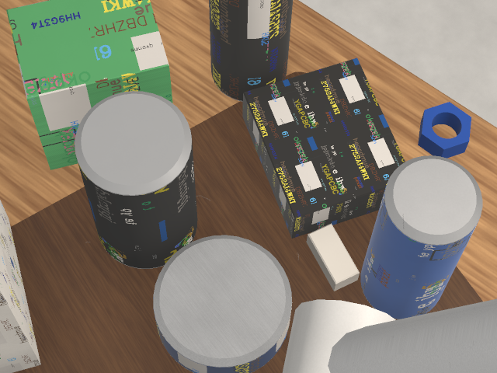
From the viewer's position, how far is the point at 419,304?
68.4cm

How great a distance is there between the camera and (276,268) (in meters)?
0.690

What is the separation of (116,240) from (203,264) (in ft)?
0.183

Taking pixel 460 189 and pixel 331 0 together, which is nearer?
pixel 460 189

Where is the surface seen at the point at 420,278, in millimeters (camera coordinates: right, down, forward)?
(98, 53, 642)

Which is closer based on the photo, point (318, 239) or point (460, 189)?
point (460, 189)

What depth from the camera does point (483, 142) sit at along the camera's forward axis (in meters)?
0.769

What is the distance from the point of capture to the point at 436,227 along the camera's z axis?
1.952ft

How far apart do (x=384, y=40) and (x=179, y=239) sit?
1274mm

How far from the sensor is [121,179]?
0.618 m

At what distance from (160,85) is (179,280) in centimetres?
12.1

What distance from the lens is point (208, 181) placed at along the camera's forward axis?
75.3 centimetres

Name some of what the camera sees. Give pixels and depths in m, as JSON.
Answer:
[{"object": "nut", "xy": [447, 118], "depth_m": 0.766}, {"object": "block", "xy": [332, 257], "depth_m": 0.715}]

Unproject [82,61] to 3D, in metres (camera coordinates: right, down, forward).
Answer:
(-0.100, -0.075, 0.677)

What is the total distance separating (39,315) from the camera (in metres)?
0.712

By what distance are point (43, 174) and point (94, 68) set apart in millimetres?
111

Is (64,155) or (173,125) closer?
(173,125)

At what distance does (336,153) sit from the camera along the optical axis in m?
0.724
